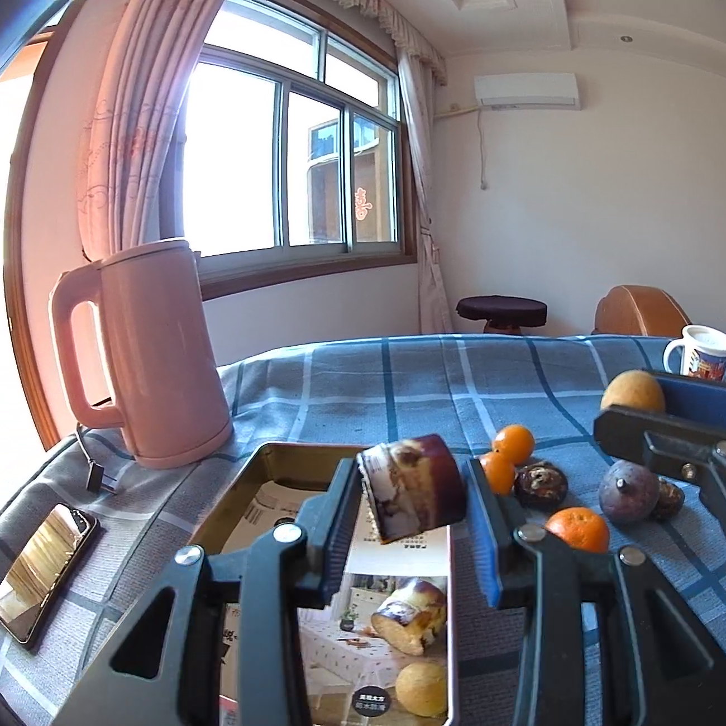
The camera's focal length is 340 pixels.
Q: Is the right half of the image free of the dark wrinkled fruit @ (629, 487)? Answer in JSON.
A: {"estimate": "no"}
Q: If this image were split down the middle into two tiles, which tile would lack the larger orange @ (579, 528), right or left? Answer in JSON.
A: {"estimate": "left"}
